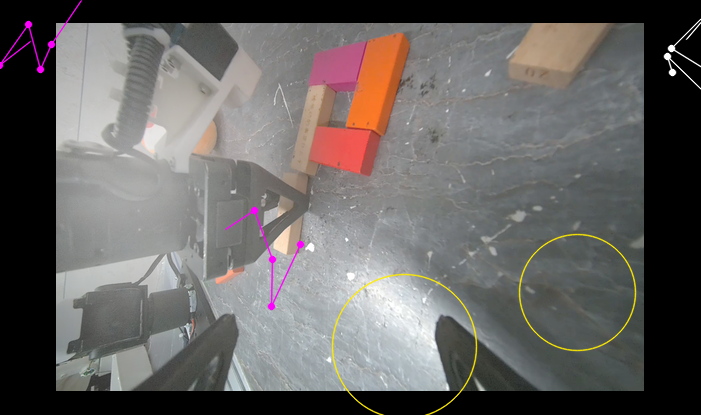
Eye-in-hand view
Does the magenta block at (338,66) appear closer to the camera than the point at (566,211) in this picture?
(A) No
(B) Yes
A
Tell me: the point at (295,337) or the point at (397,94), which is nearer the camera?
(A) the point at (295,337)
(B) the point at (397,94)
B
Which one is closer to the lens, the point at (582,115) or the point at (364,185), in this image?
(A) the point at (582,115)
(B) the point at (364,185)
A
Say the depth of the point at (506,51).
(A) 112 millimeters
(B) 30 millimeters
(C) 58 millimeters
A
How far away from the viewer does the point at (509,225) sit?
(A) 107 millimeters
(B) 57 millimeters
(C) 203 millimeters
A
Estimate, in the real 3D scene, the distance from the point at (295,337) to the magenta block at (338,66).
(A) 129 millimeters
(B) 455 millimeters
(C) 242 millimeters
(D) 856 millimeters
C
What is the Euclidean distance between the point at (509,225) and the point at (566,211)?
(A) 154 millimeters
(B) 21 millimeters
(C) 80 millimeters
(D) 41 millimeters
B
